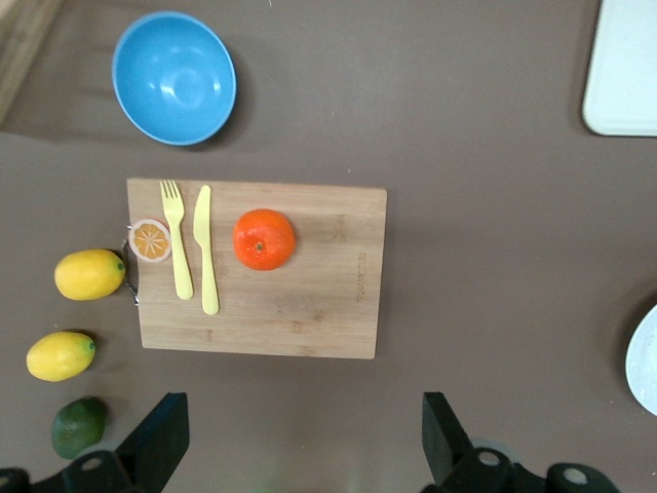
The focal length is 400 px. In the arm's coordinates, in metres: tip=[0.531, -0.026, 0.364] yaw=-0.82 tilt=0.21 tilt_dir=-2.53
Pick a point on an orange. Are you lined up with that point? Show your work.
Orange: pixel (263, 233)
Spot straight below the gripper: (331, 216)
Offset right in the image ≈ -0.077 m
Offset up in the image ≈ -0.006 m
Image right, in the arm's axes = (cos(yaw), sin(yaw)) = (cos(-0.82), sin(-0.82)) = (0.682, -0.731)
Image up, in the arm's axes = (-sin(yaw), cos(yaw)) = (0.731, 0.682)
Move = offset right * image right + offset up * image up = -0.077 * (0.682, -0.731) + (-0.006) * (0.731, 0.682) = (-0.057, 0.052) m
Target = tip + move = (0.531, -0.026) + (-0.057, 0.052) = (0.474, 0.026) m
Distance to move = sqrt((-0.057)^2 + 0.052^2) = 0.077 m
Lined up (within 0.02 m)? 0.077 >= 0.02, so no
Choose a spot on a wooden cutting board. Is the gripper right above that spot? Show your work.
Wooden cutting board: pixel (313, 307)
Spot straight below the gripper: (331, 216)
Offset right in the image ≈ -0.026 m
Offset up in the image ≈ -0.125 m
Image right, in the arm's axes = (cos(yaw), sin(yaw)) = (cos(-0.82), sin(-0.82)) = (0.682, -0.731)
Image up, in the arm's axes = (-sin(yaw), cos(yaw)) = (0.731, 0.682)
Move = offset right * image right + offset up * image up = -0.026 * (0.682, -0.731) + (-0.125) * (0.731, 0.682) = (-0.109, -0.066) m
Target = tip + move = (0.531, -0.026) + (-0.109, -0.066) = (0.422, -0.092) m
Distance to move = sqrt((-0.109)^2 + (-0.066)^2) = 0.127 m
Lined up (within 0.02 m)? 0.127 >= 0.02, so no
